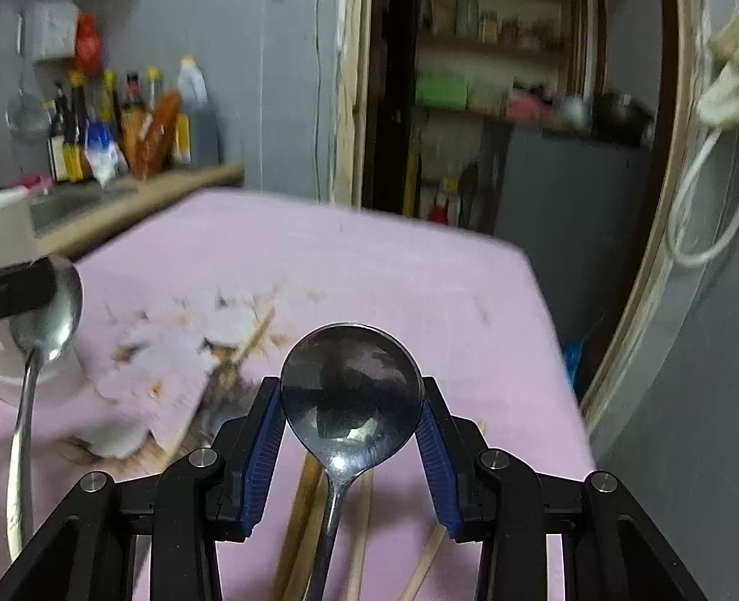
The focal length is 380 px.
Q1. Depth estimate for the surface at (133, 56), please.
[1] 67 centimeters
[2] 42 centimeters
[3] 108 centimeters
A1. 1

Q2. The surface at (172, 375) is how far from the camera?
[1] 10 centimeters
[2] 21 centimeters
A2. 2

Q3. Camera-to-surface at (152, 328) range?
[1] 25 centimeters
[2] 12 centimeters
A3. 1

